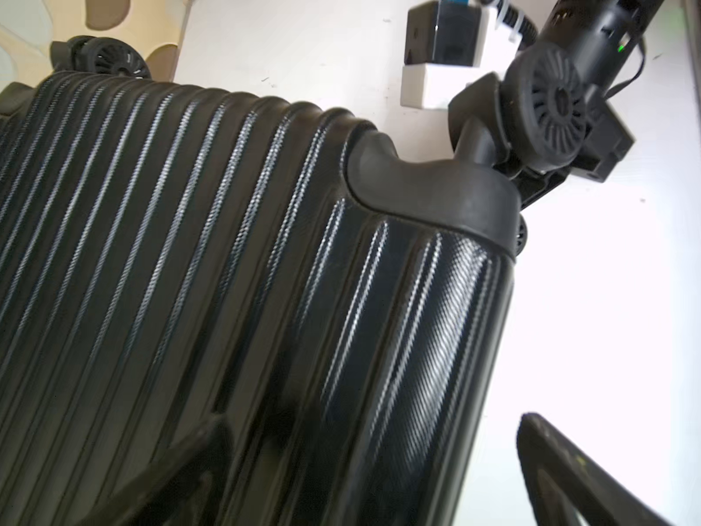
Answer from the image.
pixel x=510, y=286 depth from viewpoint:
102 millimeters
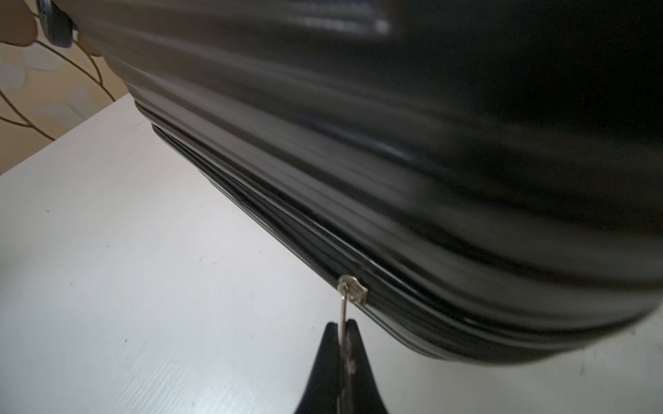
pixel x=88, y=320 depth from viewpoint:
228 millimeters
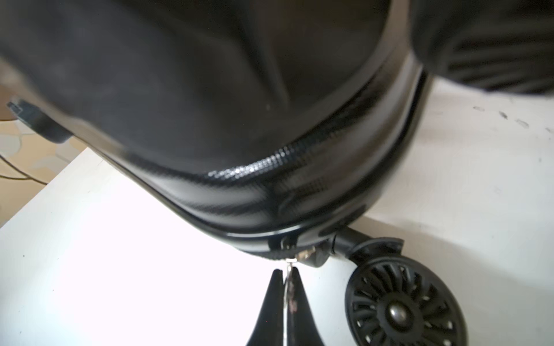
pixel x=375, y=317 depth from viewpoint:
112 millimeters
